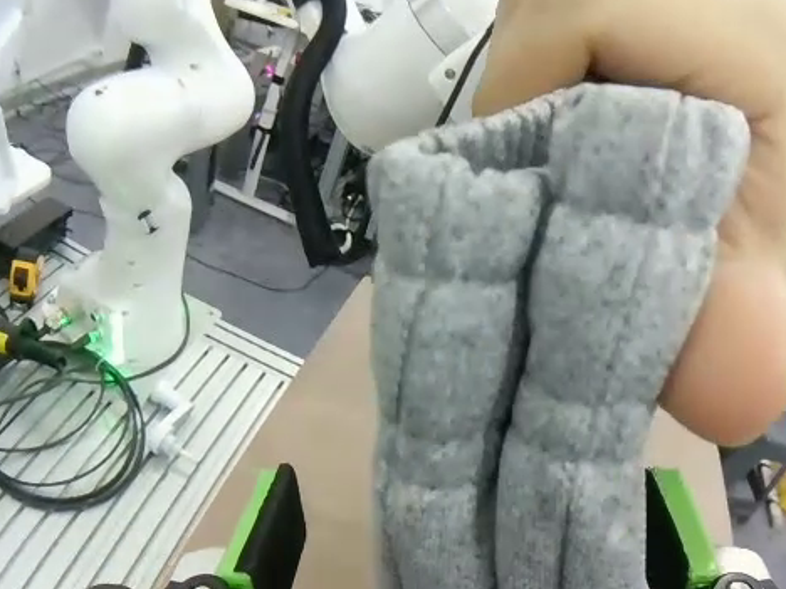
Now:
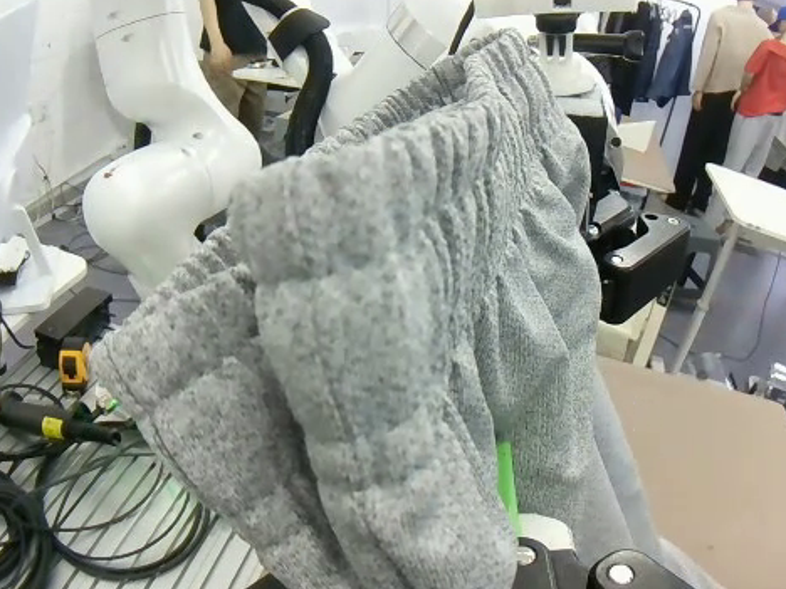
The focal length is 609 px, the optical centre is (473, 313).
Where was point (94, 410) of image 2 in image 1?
[41, 328]
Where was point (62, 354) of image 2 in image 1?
[15, 264]
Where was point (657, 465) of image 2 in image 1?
hidden
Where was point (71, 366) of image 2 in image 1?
[22, 278]
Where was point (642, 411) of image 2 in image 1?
hidden
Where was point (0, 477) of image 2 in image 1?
out of view
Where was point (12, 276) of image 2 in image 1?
out of view
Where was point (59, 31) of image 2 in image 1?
out of view
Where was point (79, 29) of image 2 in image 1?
out of view
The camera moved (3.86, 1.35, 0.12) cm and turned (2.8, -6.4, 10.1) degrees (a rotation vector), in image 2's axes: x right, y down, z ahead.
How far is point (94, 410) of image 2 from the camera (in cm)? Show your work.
Match in image 1: (41, 328)
Lens distortion: too large to triangulate
Depth ≈ 70.0 cm
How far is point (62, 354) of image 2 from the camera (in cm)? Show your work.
Match in image 1: (15, 264)
Lens distortion: too large to triangulate
Depth ≈ 74.7 cm
